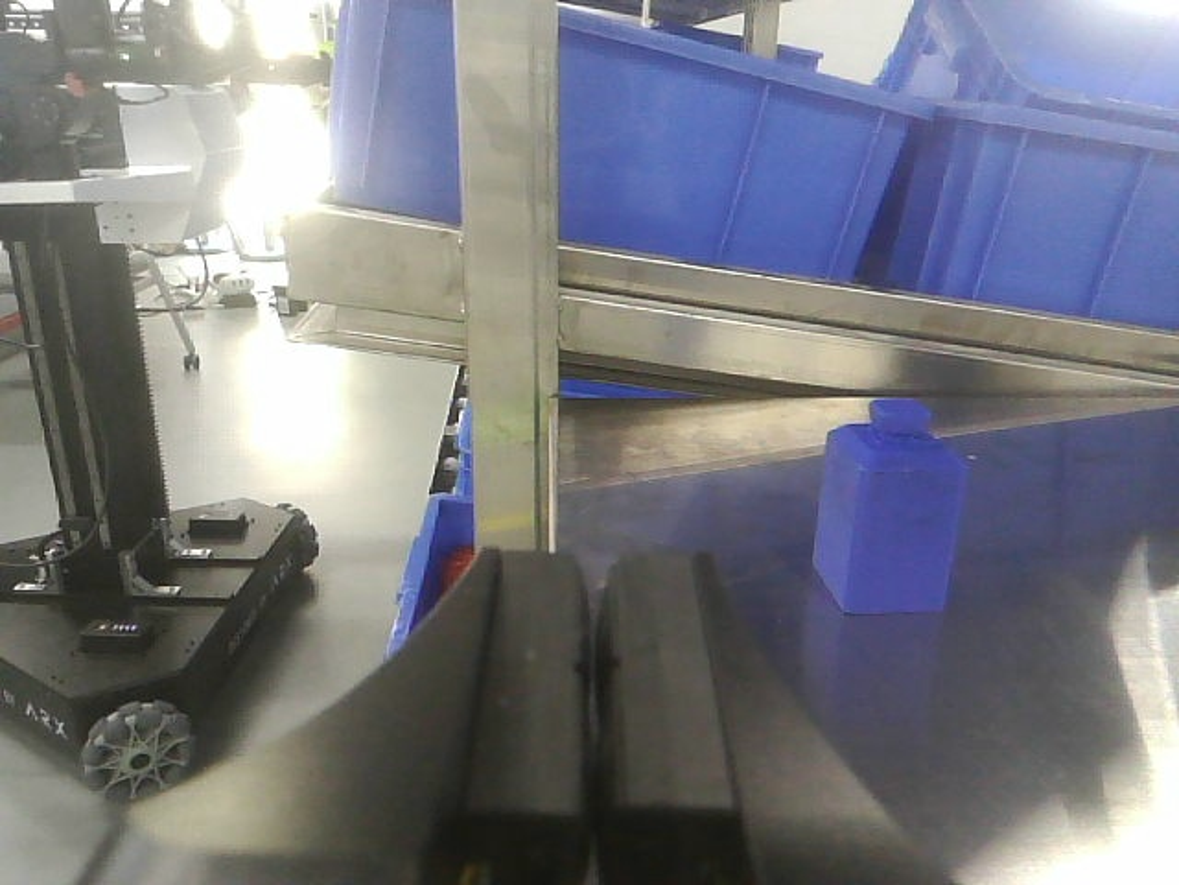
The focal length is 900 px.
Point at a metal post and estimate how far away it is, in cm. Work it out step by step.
Pixel: (505, 37)
Opposite edges: (464, 275), (554, 273)
Span in pixels = sqrt((554 - 464)^2 + (275 - 273)^2) = 90 px
Physical span: about 6.1 cm
Depth = focal length * physical span / span in pixels = 900 * 6.1 / 90 = 61.0 cm
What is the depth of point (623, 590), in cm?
10.1
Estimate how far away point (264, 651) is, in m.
1.655
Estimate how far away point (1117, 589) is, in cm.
41.7
